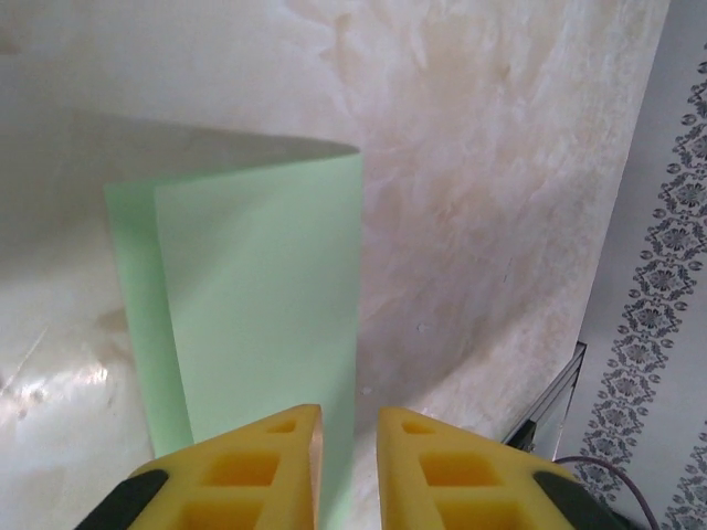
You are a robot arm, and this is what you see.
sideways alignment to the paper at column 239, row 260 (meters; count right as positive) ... -0.037
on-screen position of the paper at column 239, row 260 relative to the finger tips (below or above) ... above
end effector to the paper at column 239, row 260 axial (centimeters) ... 6.4
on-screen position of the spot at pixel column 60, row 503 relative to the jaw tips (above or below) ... below
